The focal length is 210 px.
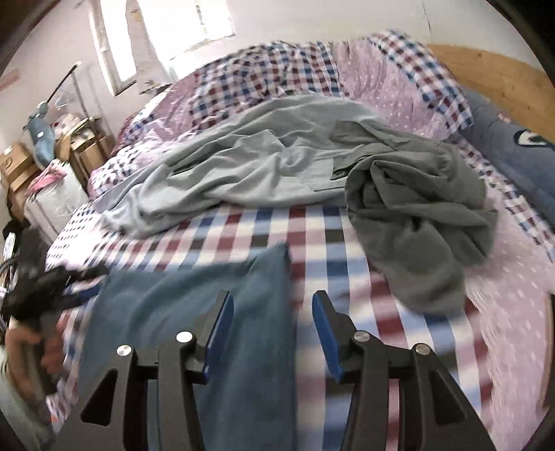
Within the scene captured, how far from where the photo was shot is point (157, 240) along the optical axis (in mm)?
349

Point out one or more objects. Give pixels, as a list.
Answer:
- wooden headboard [486,69]

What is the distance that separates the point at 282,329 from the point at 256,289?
0.160 feet

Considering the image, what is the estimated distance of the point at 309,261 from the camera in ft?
0.829

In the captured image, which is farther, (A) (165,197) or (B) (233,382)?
(A) (165,197)

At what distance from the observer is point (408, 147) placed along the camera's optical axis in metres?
0.286

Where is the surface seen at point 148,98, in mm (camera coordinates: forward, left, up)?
(961, 806, 917)

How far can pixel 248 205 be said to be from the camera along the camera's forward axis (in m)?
0.339

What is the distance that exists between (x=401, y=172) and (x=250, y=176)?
24.4 cm

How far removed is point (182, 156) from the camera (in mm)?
529

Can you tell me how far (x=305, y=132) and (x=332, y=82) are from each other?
0.337m

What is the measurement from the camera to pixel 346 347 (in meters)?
0.070

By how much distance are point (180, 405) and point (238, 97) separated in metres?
0.804

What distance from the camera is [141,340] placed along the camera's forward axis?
17.9 cm

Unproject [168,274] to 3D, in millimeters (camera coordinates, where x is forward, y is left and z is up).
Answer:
(253, 138, -45)

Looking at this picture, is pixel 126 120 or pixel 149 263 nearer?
pixel 149 263

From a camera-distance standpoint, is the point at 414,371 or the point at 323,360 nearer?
the point at 414,371

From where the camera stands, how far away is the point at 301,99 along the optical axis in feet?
1.657
